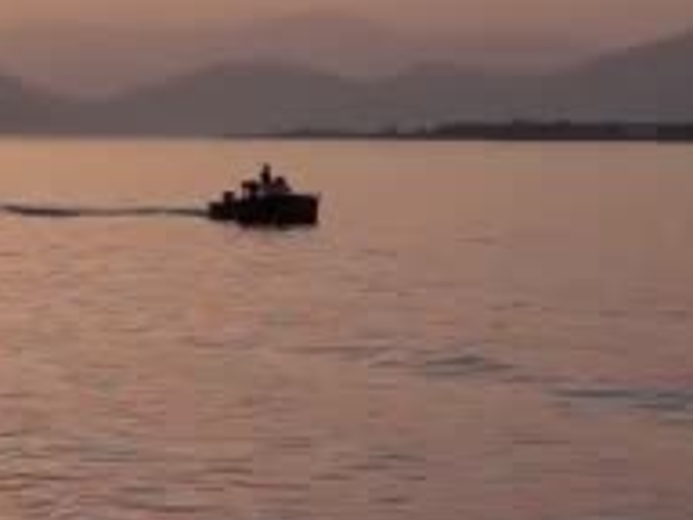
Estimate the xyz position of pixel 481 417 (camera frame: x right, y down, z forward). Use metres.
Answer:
(2.33, 2.71, 40.86)

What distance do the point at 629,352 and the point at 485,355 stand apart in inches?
142

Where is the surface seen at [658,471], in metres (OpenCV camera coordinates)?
(4.37, 2.97, 33.43)

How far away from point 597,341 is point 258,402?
54.5 feet

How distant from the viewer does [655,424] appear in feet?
130

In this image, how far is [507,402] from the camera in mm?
43302

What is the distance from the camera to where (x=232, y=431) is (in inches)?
1495

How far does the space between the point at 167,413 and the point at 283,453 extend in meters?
6.11

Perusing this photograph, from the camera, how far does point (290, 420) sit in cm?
3988

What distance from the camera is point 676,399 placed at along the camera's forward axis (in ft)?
144

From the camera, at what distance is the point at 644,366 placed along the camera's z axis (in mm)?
50965

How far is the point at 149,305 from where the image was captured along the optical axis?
70.0m

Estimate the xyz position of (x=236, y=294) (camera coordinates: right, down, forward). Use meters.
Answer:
(-3.55, 1.11, 75.93)

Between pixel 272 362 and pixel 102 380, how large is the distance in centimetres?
574

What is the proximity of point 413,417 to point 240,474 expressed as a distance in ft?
29.6

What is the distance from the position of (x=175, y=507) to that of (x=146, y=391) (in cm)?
1587

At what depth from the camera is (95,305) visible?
6974 centimetres

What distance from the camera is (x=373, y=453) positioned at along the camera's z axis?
115 ft
